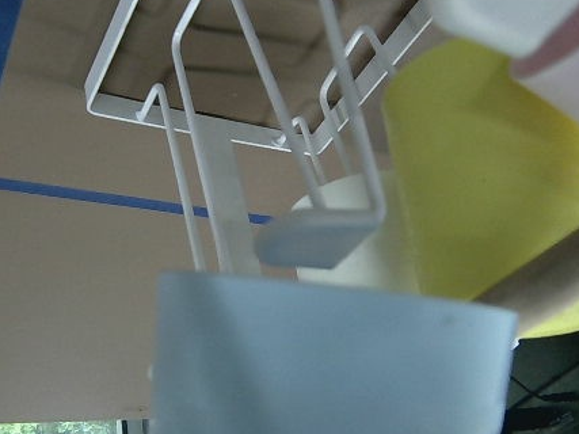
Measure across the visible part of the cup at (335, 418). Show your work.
Actual span: about 6.7 cm
Opposite edges: (154, 406), (499, 429)
Span in the image = sqrt((499 - 154)^2 + (429 - 406)^2) = 346 px
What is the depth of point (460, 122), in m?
0.19
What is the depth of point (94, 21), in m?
0.26
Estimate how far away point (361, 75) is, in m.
0.32
